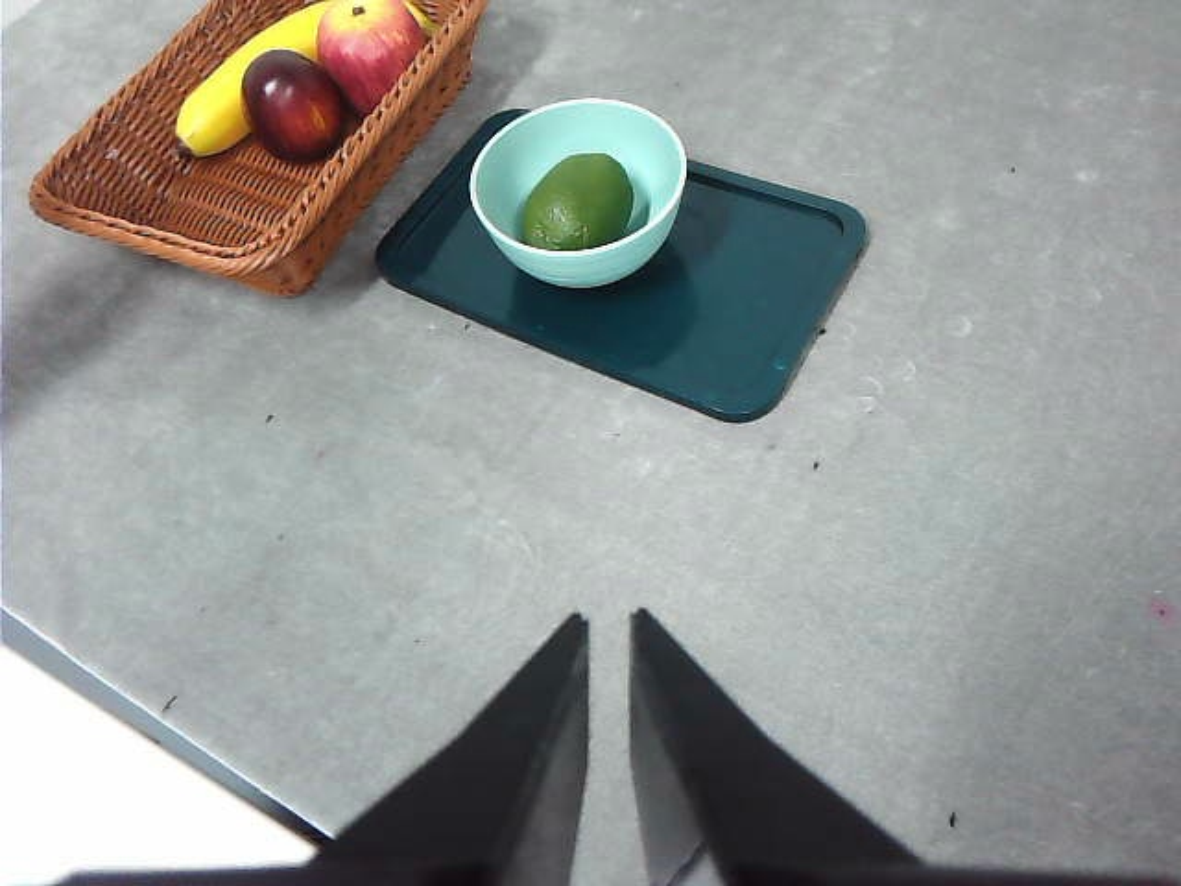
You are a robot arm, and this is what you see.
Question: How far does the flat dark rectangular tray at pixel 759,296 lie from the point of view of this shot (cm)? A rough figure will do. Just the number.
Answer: 47

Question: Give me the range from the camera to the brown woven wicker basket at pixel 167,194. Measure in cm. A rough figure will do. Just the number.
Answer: 56

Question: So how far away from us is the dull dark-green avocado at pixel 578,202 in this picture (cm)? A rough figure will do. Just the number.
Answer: 46

